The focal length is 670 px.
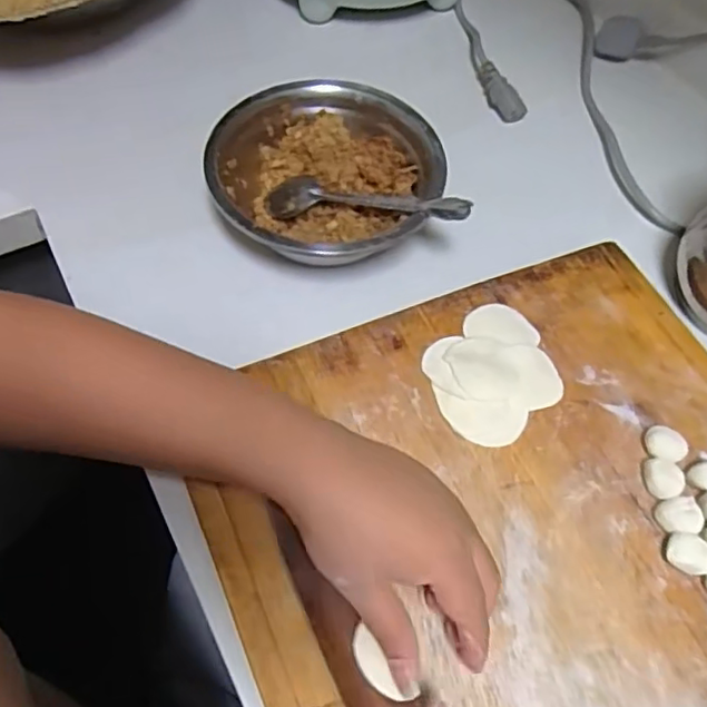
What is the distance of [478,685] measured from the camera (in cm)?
36.0

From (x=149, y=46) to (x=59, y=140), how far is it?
13.0 cm

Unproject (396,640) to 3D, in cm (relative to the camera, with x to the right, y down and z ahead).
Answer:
(1.9, 13.2, 31.3)

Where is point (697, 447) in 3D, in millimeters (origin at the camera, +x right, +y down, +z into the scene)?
(213, 58, 440)

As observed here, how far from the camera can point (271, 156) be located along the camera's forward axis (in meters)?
0.53

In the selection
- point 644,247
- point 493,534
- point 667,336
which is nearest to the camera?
point 493,534

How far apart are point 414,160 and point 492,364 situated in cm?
17.9

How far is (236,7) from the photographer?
0.66 meters

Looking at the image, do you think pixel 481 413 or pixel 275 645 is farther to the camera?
pixel 481 413

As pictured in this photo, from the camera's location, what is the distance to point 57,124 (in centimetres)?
59.3

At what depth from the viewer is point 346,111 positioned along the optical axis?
536 mm

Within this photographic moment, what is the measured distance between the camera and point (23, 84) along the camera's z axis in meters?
0.60

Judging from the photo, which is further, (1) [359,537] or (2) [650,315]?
(2) [650,315]

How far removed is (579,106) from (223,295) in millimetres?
380

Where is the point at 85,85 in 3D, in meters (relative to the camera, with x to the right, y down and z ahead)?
(-0.252, -0.251, 0.595)

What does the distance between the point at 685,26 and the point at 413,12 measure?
258mm

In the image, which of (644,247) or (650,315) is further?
(644,247)

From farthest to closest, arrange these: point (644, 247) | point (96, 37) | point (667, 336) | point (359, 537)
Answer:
point (96, 37), point (644, 247), point (667, 336), point (359, 537)

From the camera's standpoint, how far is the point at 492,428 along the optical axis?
429mm

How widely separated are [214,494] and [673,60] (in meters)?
0.59

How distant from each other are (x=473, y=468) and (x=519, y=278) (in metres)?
0.15

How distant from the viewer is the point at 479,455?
1.385 feet

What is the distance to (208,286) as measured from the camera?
518 millimetres
